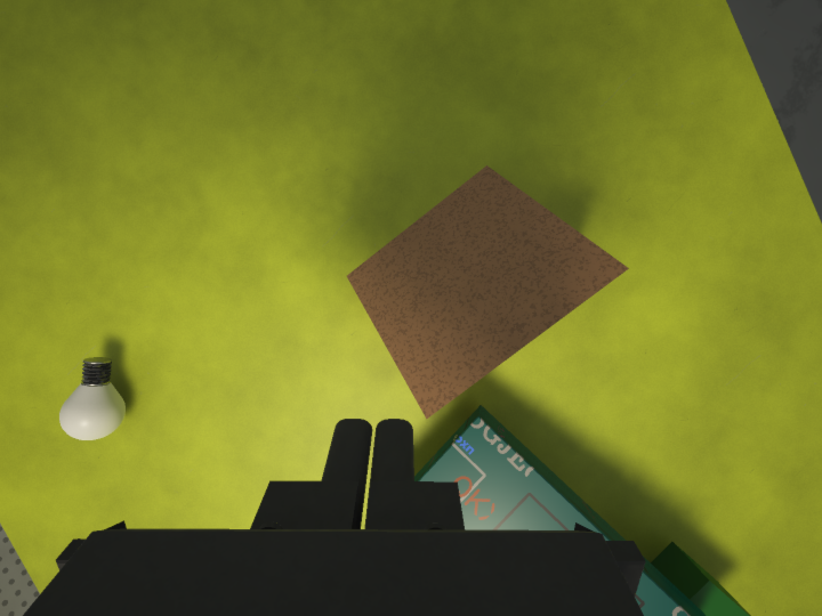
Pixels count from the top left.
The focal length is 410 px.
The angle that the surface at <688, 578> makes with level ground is 90 deg.
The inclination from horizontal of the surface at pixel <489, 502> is 13 deg.
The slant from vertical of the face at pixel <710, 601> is 90 deg.
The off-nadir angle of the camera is 4 deg.
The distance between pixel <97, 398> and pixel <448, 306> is 20.6 cm.
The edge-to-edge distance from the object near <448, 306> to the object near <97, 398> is 14.6 cm.
